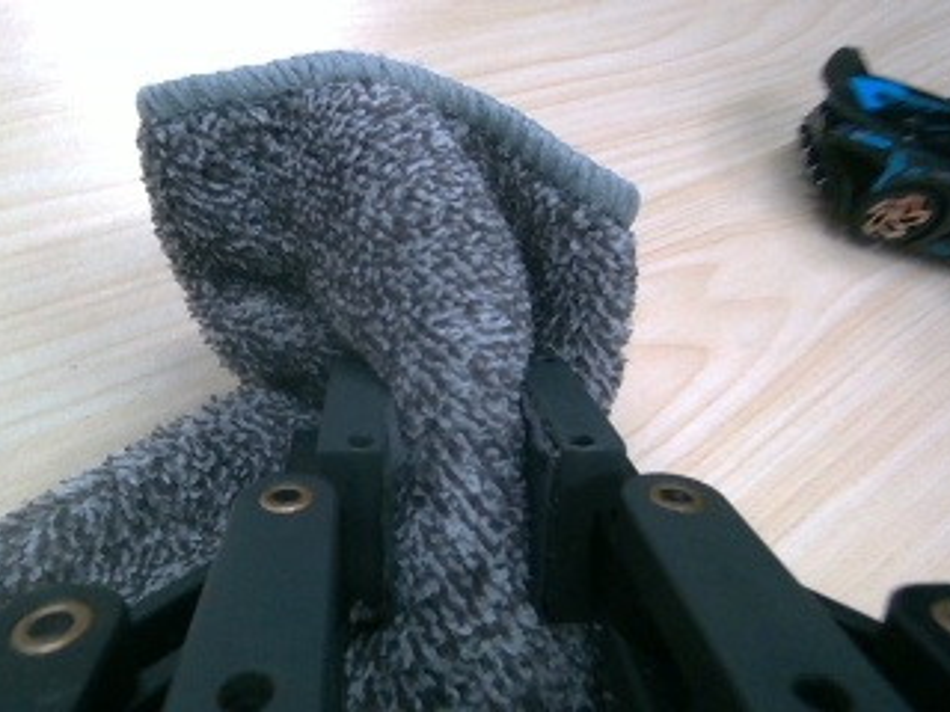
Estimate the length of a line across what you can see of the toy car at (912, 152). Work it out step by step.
Real size ~ 5.4 cm
Endpoints: (898, 245), (921, 93)
Size in the image = sqrt((921 - 898)**2 + (245 - 93)**2) = 154 px
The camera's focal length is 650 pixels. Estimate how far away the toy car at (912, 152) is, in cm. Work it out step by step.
Distance from the camera = focal length * real size / size in the image = 650 * 5.4 / 154 = 22.8 cm
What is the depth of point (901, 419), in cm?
18.2
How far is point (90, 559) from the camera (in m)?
0.092
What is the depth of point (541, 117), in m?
0.236
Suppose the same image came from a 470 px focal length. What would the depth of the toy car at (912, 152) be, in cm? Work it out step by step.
Distance from the camera = focal length * real size / size in the image = 470 * 5.4 / 154 = 16.5 cm
